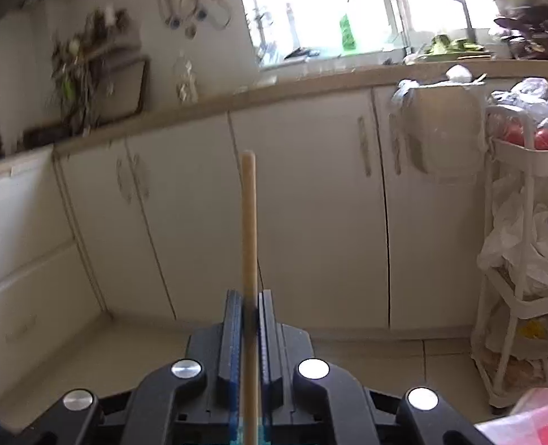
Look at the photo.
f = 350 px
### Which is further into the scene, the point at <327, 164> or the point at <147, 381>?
the point at <327, 164>

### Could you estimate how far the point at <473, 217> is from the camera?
76.7 cm

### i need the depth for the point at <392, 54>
113.0 cm

